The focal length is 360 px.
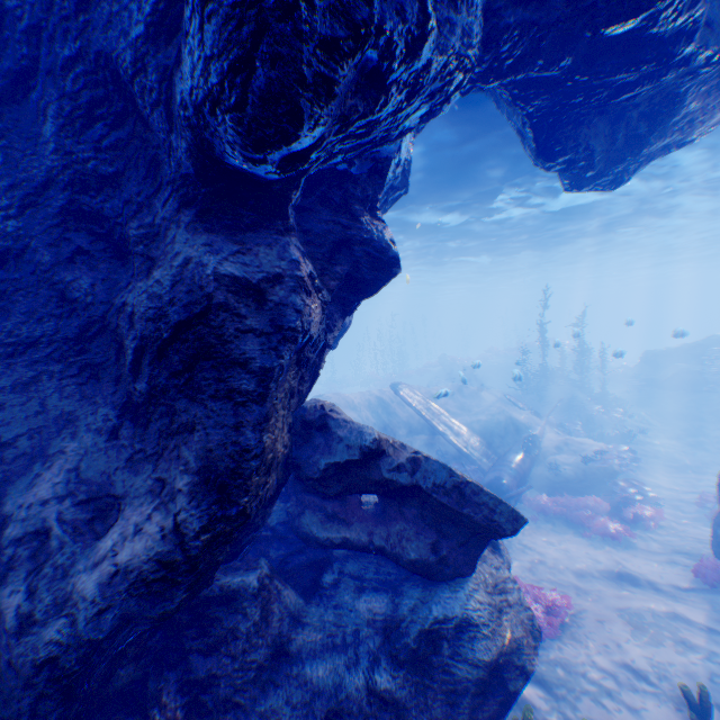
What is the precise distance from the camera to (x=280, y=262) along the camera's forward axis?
4008 millimetres

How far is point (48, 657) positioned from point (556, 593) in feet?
30.0

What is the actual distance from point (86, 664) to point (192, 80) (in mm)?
4787

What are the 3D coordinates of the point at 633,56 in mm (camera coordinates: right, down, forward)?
(3576, -3958, 4699)

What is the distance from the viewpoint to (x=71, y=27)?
3.52 metres

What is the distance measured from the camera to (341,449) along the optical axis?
15.4ft

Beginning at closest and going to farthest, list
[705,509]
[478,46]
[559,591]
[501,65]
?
[478,46], [501,65], [559,591], [705,509]

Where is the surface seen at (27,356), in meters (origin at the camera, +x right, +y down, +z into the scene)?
(-3.85, -0.05, 4.17)

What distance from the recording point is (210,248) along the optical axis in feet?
11.8

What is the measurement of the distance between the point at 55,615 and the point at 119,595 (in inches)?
20.9

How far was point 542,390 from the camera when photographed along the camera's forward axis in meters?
25.2

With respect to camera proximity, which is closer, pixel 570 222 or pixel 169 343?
pixel 169 343

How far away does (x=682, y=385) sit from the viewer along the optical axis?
25.4m

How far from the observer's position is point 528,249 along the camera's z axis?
102 ft

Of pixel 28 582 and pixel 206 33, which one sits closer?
pixel 206 33

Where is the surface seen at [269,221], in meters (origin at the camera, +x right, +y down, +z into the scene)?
(-1.02, -1.56, 4.04)

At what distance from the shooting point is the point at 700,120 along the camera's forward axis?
6.63m

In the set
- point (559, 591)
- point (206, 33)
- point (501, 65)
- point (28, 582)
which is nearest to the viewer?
point (206, 33)

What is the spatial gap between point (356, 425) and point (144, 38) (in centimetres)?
457

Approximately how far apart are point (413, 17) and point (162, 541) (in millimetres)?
4798

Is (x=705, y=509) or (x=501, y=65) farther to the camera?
(x=705, y=509)

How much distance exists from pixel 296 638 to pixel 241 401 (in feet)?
10.4

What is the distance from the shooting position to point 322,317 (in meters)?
4.54
